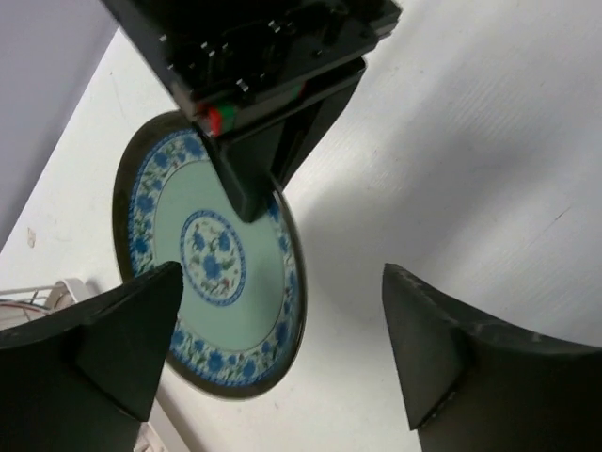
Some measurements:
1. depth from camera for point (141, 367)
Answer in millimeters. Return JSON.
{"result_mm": 111}
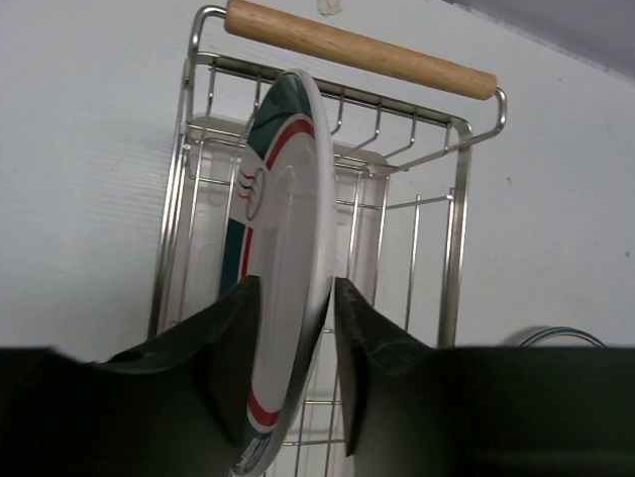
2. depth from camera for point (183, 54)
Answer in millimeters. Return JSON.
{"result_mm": 333}
